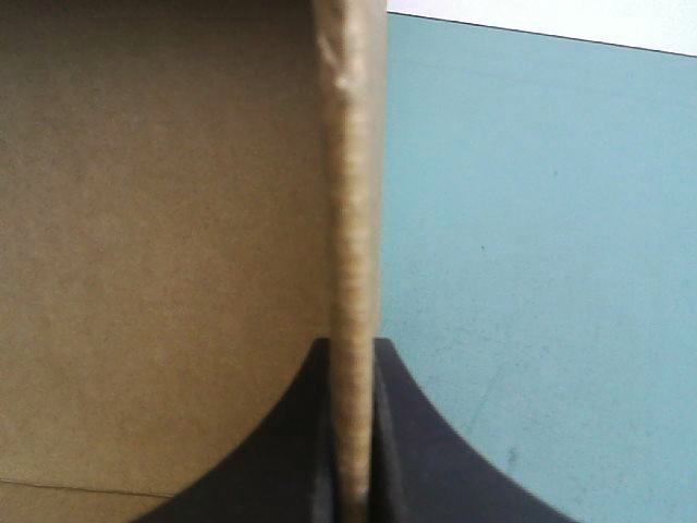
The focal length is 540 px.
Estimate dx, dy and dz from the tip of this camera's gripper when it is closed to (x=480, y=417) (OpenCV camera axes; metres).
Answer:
(0.089, 0.090, 0.243)

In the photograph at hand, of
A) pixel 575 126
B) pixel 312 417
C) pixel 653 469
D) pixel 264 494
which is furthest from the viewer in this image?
pixel 575 126

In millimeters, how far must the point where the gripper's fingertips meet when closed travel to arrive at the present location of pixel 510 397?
282

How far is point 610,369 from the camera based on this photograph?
37.4cm

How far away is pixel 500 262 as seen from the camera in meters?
0.41

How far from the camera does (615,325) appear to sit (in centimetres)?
38.5

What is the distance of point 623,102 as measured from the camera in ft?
1.50

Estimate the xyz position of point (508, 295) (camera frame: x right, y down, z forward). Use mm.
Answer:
(118, 44, 397)

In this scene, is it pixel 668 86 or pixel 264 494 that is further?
pixel 668 86

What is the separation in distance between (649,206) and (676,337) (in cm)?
10.1

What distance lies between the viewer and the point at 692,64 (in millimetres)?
468

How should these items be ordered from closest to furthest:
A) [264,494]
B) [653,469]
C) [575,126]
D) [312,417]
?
[264,494] → [312,417] → [653,469] → [575,126]

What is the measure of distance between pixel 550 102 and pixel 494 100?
0.05 m

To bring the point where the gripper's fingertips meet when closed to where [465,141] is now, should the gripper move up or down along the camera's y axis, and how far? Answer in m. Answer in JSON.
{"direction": "up", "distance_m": 0.112}

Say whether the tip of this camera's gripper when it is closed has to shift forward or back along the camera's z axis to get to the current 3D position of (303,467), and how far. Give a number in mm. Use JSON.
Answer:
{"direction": "back", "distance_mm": 51}

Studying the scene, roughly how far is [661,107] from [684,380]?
0.23m

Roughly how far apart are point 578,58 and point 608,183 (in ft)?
0.41

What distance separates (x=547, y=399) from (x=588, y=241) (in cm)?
12.4

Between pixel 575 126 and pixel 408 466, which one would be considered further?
pixel 575 126

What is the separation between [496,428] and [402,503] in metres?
0.33

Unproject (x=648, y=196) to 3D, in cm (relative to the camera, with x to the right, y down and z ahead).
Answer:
(23.4, -3.1, 42.2)

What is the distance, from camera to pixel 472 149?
0.45m

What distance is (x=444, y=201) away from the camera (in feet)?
1.41

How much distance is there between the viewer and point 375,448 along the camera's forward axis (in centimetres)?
8.3

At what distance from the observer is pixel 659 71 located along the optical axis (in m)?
0.47

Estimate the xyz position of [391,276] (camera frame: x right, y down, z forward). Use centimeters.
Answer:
(3.4, 3.0, 40.8)

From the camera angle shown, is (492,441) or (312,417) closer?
(312,417)
